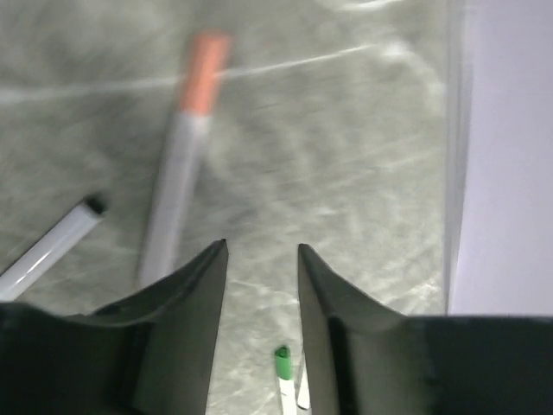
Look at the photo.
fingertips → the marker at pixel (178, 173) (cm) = 5.1
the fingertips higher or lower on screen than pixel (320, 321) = higher
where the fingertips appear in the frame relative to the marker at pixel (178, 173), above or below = below
